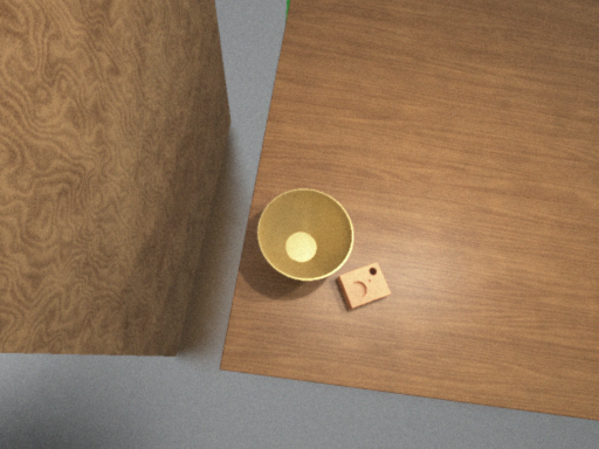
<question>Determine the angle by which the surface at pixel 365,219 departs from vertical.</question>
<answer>Around 90°.</answer>
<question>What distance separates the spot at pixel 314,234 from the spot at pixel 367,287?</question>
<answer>Around 143 millimeters.</answer>
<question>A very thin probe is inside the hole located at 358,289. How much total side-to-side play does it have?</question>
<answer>Around 32 millimeters.</answer>
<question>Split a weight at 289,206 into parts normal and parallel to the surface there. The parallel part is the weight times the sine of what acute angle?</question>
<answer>Around 62°.</answer>
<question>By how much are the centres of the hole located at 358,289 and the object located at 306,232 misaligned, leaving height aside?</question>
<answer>Around 134 millimeters.</answer>
